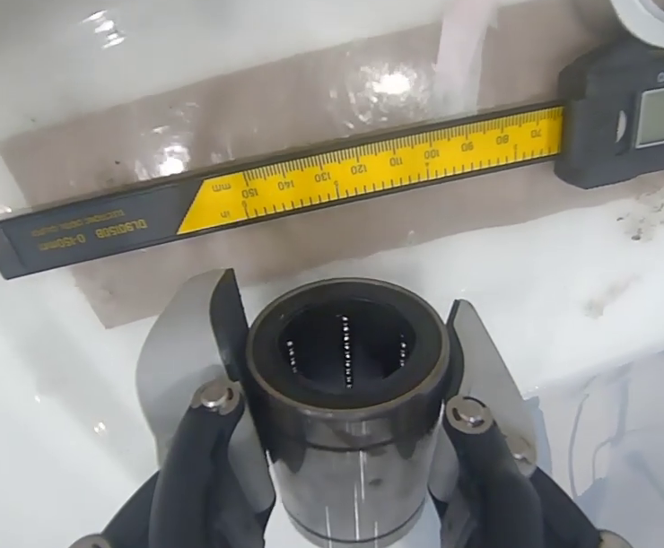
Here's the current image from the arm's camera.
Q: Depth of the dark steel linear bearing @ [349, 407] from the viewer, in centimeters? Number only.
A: 9.1
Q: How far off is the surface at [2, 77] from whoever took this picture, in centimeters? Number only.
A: 10.4
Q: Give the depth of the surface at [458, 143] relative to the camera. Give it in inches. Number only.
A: 4.6
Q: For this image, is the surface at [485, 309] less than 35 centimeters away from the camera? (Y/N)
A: Y
